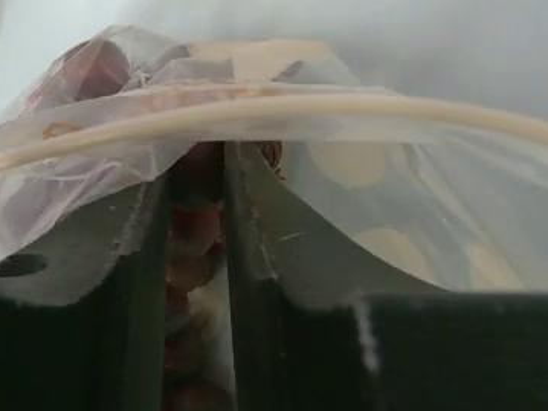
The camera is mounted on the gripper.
The depth offset of the point at (332, 6) relative to the point at (489, 61) is 3.3 centimetres.
Of the point at (469, 343) and the point at (469, 92), the lower depth value goes to the point at (469, 343).
Of the point at (448, 356) and the point at (524, 38), the one in front from the camera's view is the point at (448, 356).
